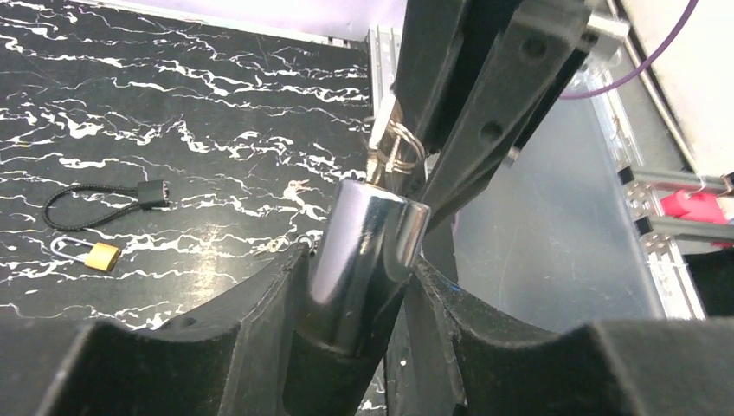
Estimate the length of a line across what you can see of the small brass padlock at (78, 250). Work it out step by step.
Real size ≈ 8.2 cm
Edge pixels: (50, 243), (116, 260)
Apparent size = sqrt((116 - 50)^2 + (260 - 243)^2) = 68 px
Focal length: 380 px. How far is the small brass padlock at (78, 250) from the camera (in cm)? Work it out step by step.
Distance = focal length * real size / apparent size = 380 * 8.2 / 68 = 45.8 cm
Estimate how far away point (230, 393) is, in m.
0.067
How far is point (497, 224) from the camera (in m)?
0.616
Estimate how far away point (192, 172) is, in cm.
52.1
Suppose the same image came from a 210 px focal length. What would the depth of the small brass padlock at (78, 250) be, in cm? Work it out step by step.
Distance = focal length * real size / apparent size = 210 * 8.2 / 68 = 25.3 cm
